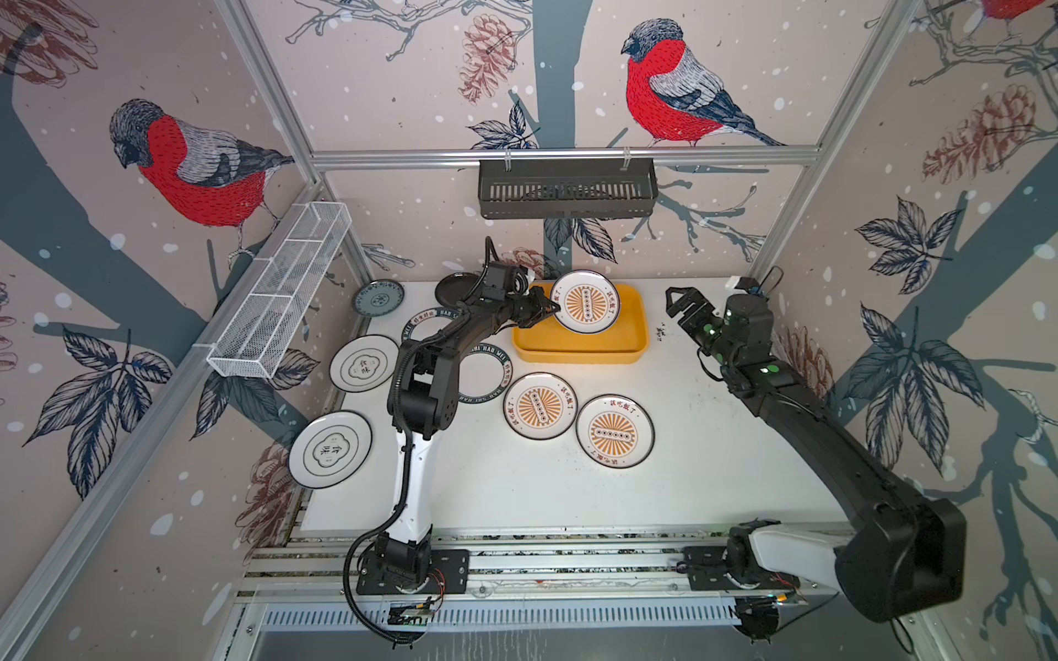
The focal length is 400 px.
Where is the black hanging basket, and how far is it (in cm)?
(525, 192), 107.1 cm
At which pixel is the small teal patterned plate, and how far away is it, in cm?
(380, 296), 120.3 cm
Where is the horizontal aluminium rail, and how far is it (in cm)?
(505, 154), 91.5 cm
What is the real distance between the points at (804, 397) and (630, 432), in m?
0.436
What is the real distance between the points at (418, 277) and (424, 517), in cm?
75.2
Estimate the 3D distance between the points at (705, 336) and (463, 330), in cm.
41.5
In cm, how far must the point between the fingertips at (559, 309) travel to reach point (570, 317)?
3.4
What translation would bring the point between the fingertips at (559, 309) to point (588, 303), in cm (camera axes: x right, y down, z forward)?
7.5, -1.6, 1.6
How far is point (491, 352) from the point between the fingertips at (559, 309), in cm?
21.6
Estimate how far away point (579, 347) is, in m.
0.991
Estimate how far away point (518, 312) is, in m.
0.892
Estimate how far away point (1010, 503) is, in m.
0.573
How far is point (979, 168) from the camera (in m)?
0.595
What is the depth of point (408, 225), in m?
1.114
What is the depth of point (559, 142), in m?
0.953
